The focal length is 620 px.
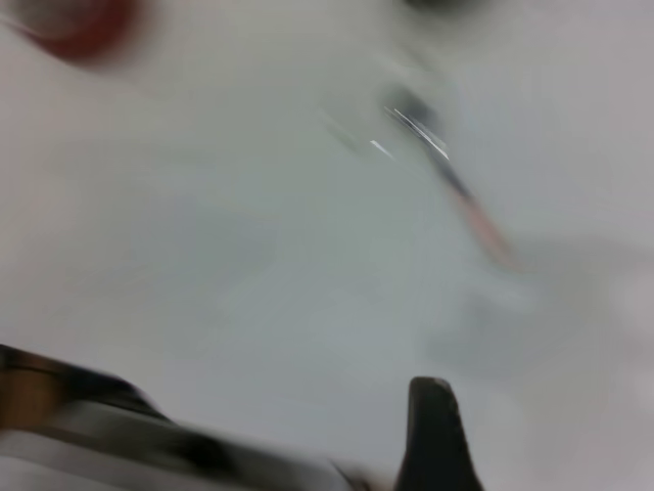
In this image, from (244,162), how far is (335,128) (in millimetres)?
80

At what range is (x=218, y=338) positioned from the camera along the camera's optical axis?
1.672 feet

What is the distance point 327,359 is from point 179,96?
25.2cm

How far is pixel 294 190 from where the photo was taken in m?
0.50

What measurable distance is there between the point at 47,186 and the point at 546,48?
42.4cm

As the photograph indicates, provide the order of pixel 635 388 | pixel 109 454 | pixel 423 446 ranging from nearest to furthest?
pixel 423 446
pixel 635 388
pixel 109 454

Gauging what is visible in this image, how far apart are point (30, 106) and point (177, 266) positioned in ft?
0.66

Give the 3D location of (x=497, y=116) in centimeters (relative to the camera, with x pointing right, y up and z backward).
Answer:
(13.2, 10.1, -46.9)

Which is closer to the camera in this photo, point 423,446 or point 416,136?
point 423,446

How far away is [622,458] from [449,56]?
0.32 m

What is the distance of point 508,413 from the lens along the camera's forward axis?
0.47 metres

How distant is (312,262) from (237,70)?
0.17 meters

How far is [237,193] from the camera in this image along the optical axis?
51.1 centimetres

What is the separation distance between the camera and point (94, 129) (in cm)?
54.1

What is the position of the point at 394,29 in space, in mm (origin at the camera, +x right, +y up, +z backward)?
(57, 173, -488)

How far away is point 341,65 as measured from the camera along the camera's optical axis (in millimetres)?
497

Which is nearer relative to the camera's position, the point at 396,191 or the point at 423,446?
the point at 423,446

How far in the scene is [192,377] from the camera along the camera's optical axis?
1.683ft

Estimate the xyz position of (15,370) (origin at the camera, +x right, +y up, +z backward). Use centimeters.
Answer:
(-26.6, -10.4, -54.5)

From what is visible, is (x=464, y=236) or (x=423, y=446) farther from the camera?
(x=464, y=236)

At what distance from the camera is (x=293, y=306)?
19.62 inches

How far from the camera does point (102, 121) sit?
1.772 ft

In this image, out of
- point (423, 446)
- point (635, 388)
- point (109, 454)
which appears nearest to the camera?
point (423, 446)
